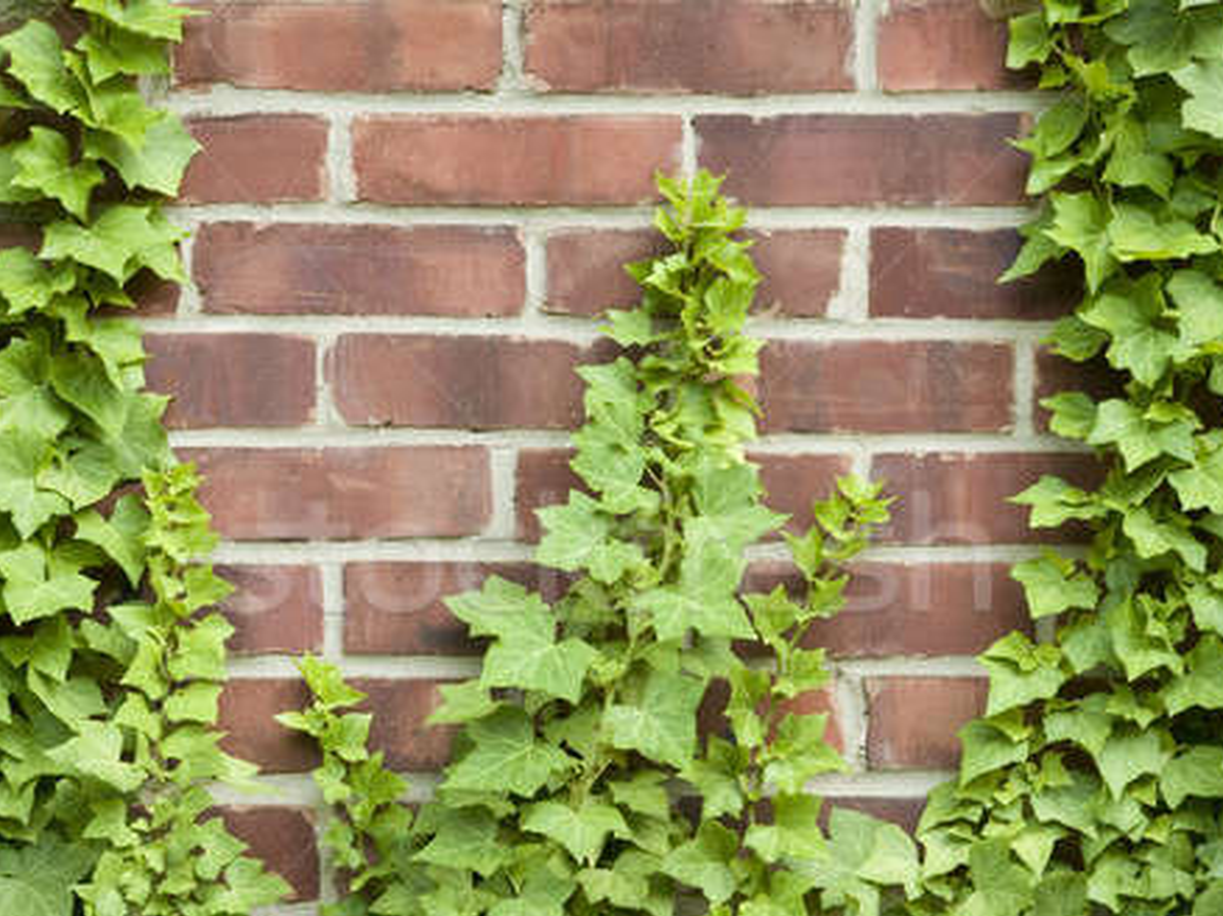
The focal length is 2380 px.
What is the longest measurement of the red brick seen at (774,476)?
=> approx. 0.6 ft
